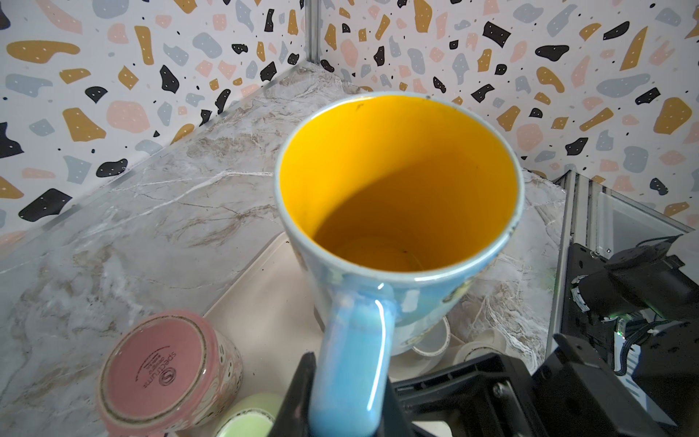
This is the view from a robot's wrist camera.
The depth at the surface at (166, 168) is 44.5 cm.
The surface at (166, 168) and the surface at (338, 399) are 52.1 cm apart.
The surface at (594, 275) lies at roughly 37.6 cm from the camera.
Between the surface at (331, 392) and the surface at (199, 42), the one more in the foreground is the surface at (331, 392).
Of the pair the surface at (437, 55) and the surface at (338, 399), the one farther out is the surface at (437, 55).
The vector from the surface at (125, 132) to the surface at (437, 55) has a length of 65.9 cm.
The straight-line distance between the surface at (594, 275) and the surface at (199, 42) is 77.2 cm.
